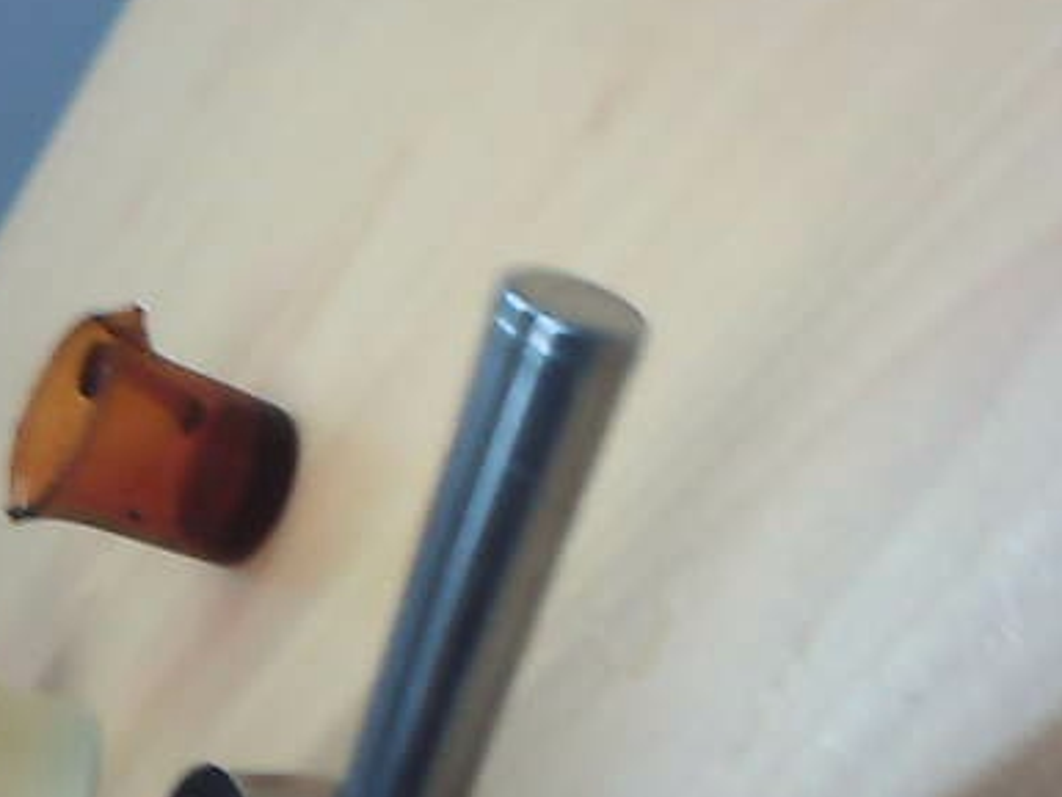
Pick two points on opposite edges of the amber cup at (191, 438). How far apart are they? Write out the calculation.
True span ≈ 8.2 cm
Edge pixels: (26, 402), (295, 462)
Apparent span = √((295 - 26)² + (462 - 402)²) = 276 px
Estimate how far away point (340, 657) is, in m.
0.304
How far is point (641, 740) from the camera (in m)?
0.222
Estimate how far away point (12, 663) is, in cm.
48.0
